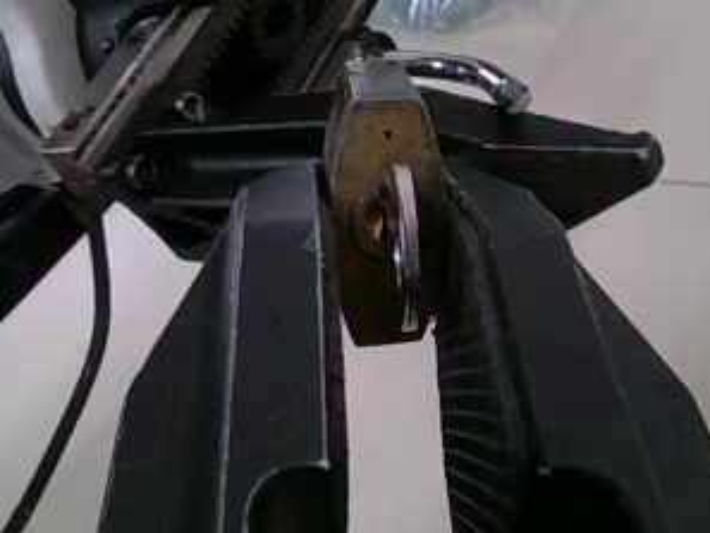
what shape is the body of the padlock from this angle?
roughly an elongated hexagon

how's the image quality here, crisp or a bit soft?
a bit soft and grainy

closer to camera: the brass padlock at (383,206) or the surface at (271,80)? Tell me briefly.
the brass padlock at (383,206)

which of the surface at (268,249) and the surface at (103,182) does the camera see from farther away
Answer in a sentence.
The surface at (103,182) lies farther out.

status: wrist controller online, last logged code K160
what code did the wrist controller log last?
the last logged code was K160.

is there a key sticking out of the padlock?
yes, there's a key in it.

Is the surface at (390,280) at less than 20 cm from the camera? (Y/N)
Y

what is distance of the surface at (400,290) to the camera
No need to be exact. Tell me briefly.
Maybe 9 cm.

